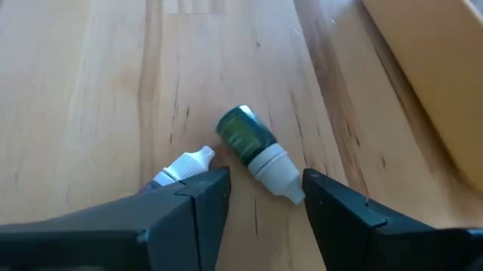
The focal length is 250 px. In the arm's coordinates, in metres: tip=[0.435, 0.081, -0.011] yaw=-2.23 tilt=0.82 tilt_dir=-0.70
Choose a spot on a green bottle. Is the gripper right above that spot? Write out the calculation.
Green bottle: at (255, 151)
Going straight down, the gripper lands at: (270, 177)
Gap right in the picture ≈ -0.008 m
Gap up in the picture ≈ 0.006 m
Picture right, in the arm's axes = (cos(yaw), sin(yaw)) = (cos(-2.23), sin(-2.23)) = (-0.612, -0.790)
Picture up, in the arm's axes = (-sin(yaw), cos(yaw)) = (0.790, -0.612)
Move = gap right · picture right + gap up · picture up = -0.008 · (-0.612, -0.790) + 0.006 · (0.790, -0.612) = (0.010, 0.003) m
Goal = tip + move = (0.435, 0.081) + (0.010, 0.003) = (0.445, 0.084) m
Length of the move = √(0.010² + 0.003²) = 0.010 m
Lined up (within 0.02 m)? 0.010 < 0.02, so yes
